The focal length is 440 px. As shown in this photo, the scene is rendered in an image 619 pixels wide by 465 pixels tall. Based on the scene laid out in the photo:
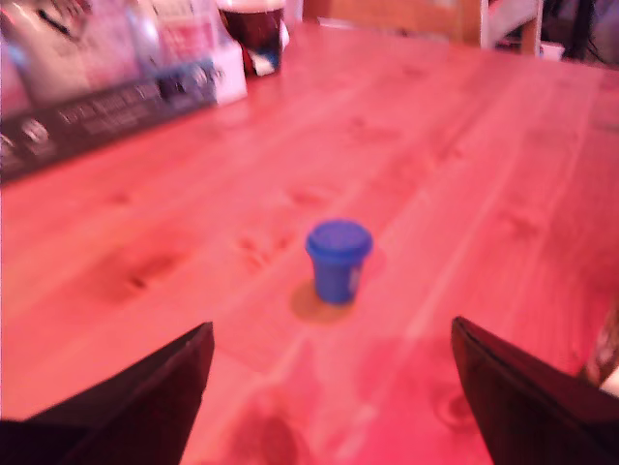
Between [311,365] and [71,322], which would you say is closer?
[311,365]

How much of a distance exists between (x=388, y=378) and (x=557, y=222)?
0.606 ft

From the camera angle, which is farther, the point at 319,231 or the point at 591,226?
the point at 591,226

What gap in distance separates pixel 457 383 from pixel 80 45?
0.36 metres

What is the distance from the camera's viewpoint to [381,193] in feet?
1.11

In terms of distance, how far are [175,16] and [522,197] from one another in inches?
13.26

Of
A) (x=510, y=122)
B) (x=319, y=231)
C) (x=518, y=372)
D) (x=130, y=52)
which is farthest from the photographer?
(x=510, y=122)

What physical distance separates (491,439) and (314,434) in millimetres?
100

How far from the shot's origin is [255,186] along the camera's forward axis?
345mm

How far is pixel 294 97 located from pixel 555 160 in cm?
27.3

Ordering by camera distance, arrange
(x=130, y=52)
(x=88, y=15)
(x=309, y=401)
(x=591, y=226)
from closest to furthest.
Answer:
(x=309, y=401) → (x=591, y=226) → (x=88, y=15) → (x=130, y=52)

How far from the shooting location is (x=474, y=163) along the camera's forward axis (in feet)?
1.23

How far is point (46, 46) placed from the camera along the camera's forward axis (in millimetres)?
329

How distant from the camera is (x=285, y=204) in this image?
324 millimetres

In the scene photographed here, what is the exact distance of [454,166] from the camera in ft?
1.22

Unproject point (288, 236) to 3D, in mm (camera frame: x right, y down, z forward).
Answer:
(-16, 0, 294)

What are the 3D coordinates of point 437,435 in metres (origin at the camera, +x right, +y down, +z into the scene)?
(0.053, 0.084, 0.186)

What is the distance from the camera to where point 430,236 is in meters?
0.29

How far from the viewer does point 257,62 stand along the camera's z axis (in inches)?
20.77

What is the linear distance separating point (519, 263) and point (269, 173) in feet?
0.65

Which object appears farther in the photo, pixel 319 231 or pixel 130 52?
pixel 130 52

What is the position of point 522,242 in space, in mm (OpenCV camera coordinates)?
(139, 4, 290)

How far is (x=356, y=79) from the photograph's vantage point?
538 millimetres
